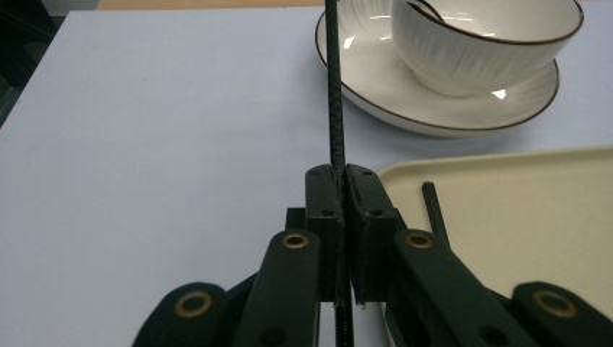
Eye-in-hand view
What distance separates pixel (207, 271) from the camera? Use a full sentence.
Measured from the camera, pixel (207, 271) is 6.5 inches away.
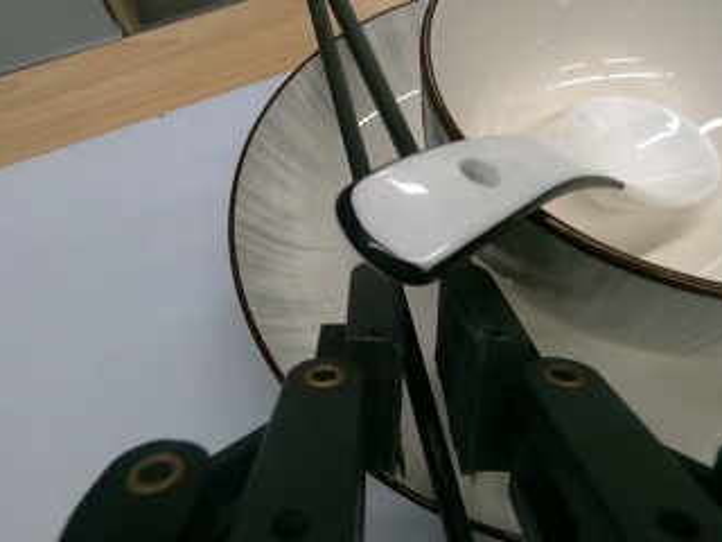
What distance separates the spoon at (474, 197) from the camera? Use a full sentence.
Measured from the camera, the spoon at (474, 197) is 2.6 inches away.
